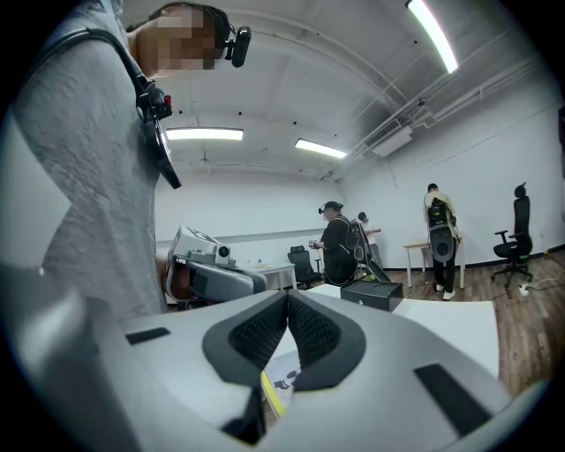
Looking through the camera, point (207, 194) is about 2.71 metres away.
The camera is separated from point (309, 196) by 3.78 metres.
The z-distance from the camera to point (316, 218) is 3.73 metres.
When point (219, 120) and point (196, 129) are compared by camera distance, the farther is point (219, 120).
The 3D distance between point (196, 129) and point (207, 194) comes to 1.56 metres.
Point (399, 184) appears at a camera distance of 2.55 metres.
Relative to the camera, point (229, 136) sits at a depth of 1.71 metres.
